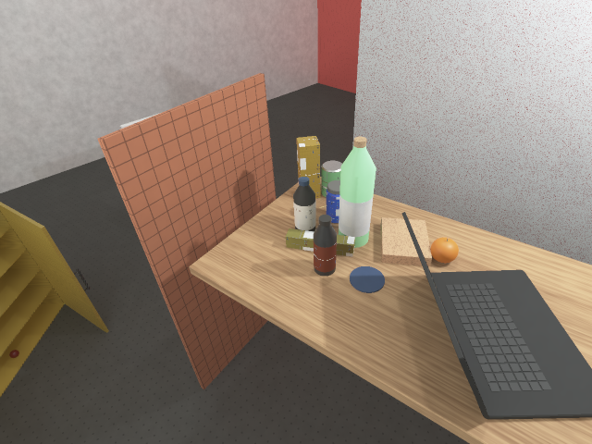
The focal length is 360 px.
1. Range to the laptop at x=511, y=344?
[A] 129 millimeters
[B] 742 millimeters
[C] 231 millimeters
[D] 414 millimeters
B
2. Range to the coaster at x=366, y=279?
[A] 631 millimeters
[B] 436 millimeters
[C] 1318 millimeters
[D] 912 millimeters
D
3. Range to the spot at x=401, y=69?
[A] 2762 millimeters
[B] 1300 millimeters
B
